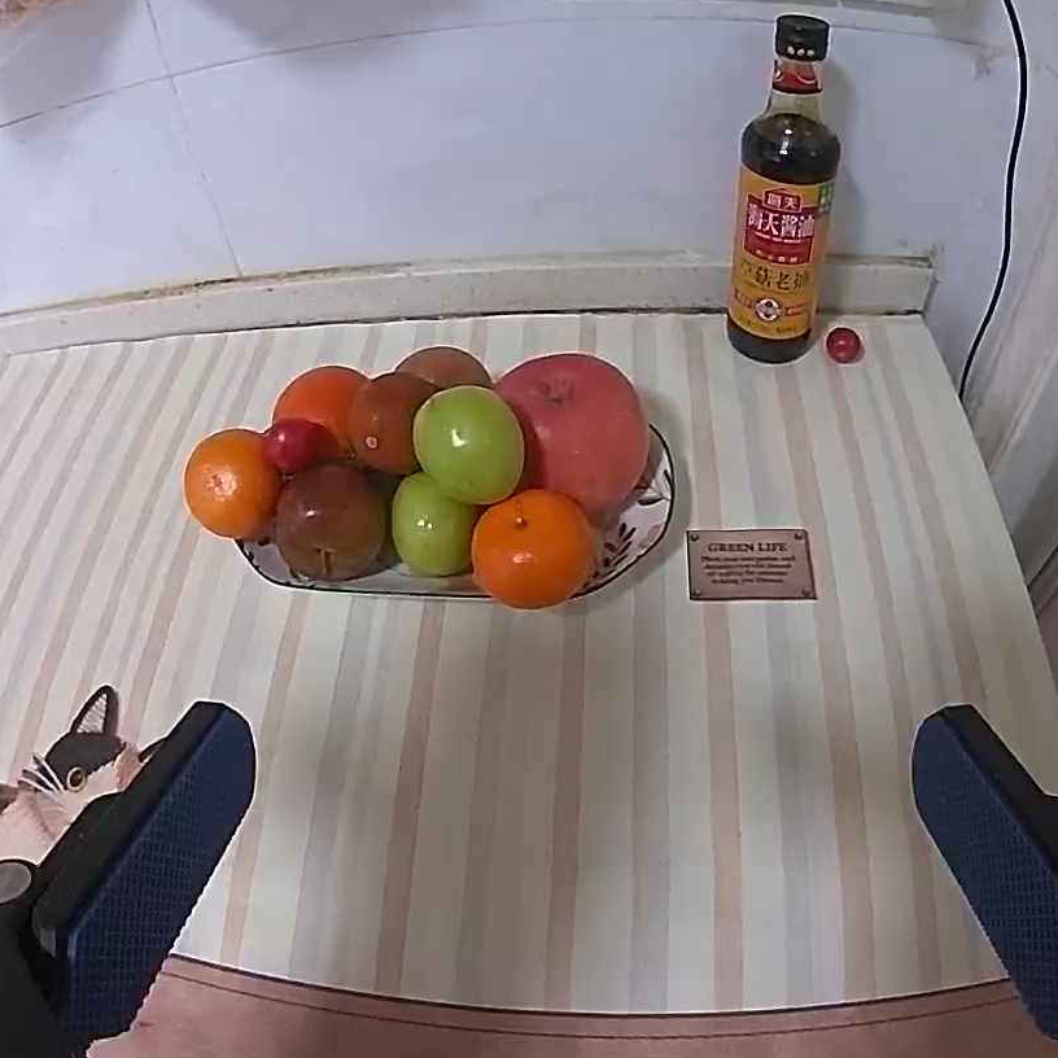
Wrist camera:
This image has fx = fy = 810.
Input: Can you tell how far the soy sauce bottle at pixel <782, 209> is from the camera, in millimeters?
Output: 467 millimeters
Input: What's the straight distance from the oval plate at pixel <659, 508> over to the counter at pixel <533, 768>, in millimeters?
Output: 164 millimeters
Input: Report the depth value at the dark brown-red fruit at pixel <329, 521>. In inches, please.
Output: 16.4 inches
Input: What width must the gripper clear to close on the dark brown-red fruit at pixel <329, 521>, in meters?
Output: 0.063 meters
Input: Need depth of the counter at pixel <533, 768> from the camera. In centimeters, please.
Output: 39.3 centimeters
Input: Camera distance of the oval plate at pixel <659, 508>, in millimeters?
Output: 463 millimeters
